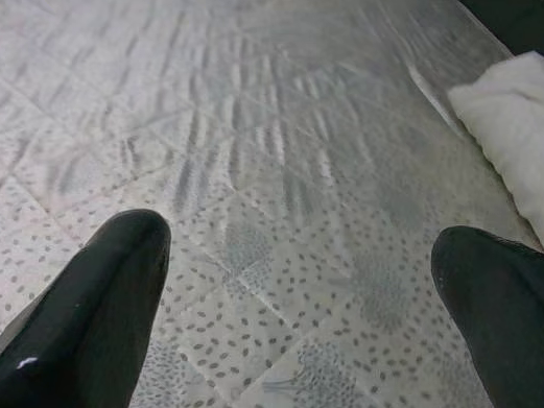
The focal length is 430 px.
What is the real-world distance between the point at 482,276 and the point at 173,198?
0.469 meters

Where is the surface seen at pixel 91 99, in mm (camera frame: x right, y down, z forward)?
(-273, -158, 647)

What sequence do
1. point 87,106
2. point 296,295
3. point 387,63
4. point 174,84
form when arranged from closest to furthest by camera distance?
point 296,295 → point 87,106 → point 174,84 → point 387,63

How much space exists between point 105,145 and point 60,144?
0.189 feet

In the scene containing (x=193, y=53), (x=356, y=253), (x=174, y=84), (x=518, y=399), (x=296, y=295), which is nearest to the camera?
(x=518, y=399)

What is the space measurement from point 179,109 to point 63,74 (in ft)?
0.662

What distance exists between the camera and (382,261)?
50.2cm

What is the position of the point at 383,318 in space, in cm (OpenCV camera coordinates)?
(11.8, 12.1, 44.2)

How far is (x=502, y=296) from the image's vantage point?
0.075 meters

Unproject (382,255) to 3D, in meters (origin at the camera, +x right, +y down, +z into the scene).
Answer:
(0.134, 0.062, 0.509)

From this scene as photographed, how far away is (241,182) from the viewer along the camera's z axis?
56.3 cm

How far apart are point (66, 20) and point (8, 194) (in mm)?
491

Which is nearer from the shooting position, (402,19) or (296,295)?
(296,295)

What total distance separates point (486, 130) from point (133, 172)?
0.537m

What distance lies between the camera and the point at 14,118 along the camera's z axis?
0.592 m

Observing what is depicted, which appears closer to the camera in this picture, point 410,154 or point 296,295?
point 296,295

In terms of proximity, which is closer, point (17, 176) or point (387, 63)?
point (17, 176)

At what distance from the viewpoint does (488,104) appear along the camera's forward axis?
0.677 meters

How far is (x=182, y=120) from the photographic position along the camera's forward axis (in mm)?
642

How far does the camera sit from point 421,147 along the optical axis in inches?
27.56

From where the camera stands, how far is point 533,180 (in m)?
0.553

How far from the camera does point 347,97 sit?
77.8 cm

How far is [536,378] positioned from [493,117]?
0.684 metres
